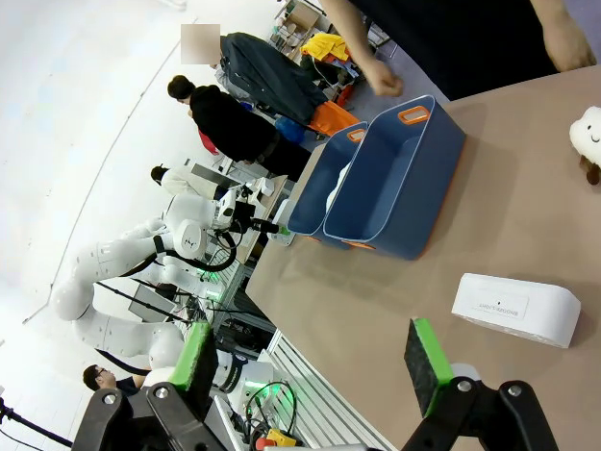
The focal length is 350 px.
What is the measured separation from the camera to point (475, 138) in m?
0.531

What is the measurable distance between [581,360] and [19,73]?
5.540 m

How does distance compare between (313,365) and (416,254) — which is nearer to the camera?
(416,254)

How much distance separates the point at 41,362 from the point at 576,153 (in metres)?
5.253

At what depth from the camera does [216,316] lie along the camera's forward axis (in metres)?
2.119

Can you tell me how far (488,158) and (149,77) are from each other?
464.5 cm

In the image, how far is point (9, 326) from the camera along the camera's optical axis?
3374 millimetres

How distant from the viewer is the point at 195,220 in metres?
0.930

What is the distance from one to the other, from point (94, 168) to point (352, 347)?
4477 millimetres

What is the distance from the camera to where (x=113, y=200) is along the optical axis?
412.5 cm

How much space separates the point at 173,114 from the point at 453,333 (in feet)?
15.057

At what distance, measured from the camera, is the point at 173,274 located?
6.934 feet

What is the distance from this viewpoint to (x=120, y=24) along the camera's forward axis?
3752mm

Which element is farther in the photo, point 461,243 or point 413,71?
point 413,71

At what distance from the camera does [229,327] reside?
255.3cm

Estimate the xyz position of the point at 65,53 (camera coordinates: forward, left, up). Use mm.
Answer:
(3515, 3151, 2339)

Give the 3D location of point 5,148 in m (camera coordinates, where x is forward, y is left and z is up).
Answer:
(3.361, 3.943, 1.056)

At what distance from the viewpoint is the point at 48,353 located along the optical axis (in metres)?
3.602

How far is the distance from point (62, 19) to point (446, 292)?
544.8 cm

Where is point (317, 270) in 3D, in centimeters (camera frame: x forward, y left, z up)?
(81.4, -4.1, -10.6)

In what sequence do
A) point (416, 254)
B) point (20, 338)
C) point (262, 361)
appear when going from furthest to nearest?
point (20, 338) > point (262, 361) > point (416, 254)

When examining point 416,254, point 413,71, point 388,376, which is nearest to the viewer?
point 388,376

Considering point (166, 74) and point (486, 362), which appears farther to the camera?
point (166, 74)
